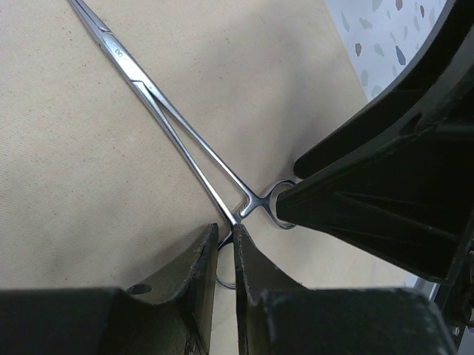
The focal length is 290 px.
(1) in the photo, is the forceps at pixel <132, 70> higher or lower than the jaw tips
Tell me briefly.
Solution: The forceps at pixel <132, 70> is higher in the photo.
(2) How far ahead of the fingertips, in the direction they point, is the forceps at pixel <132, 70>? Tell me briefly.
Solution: Estimated 4.0 centimeters.
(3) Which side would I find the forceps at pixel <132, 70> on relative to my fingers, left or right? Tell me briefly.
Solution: Left, no doubt.
